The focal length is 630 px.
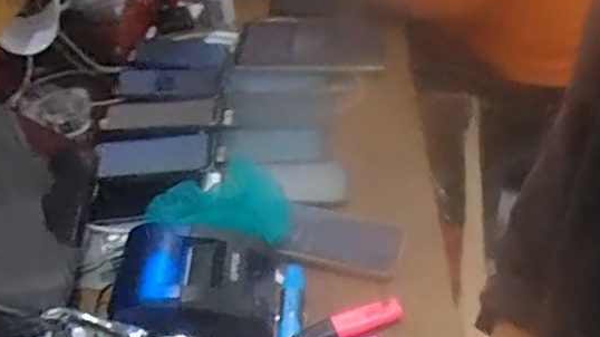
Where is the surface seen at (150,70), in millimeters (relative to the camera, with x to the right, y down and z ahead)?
(-236, -154, 1015)

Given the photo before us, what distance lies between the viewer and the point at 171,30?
1.163 metres

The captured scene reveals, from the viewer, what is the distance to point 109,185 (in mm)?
823

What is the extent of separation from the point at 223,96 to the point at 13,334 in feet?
1.537

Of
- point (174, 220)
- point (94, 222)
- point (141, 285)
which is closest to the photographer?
point (141, 285)

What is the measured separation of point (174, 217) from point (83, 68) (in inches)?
17.37

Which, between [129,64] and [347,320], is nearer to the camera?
[347,320]

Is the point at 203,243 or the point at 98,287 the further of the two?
the point at 98,287

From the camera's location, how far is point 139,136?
0.896 m

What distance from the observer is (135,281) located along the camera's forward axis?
24.68 inches

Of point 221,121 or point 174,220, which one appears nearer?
point 174,220

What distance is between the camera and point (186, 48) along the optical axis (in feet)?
3.583

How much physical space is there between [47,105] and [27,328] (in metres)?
0.392

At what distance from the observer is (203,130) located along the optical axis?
90.1 centimetres

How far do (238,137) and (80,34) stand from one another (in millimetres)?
342

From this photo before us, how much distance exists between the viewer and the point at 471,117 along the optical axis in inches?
39.42

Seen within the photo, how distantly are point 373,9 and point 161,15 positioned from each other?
1.285 ft

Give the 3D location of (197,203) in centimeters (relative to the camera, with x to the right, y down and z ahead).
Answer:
(-11.8, 4.1, 73.9)

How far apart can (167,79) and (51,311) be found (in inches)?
19.00

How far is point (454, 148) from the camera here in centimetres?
101.0

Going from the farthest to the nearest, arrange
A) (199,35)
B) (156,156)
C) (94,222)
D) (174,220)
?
1. (199,35)
2. (156,156)
3. (94,222)
4. (174,220)

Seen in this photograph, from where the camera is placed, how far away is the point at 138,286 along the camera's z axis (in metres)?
0.622

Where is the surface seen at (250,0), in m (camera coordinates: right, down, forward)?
(-0.095, -0.325, 1.236)
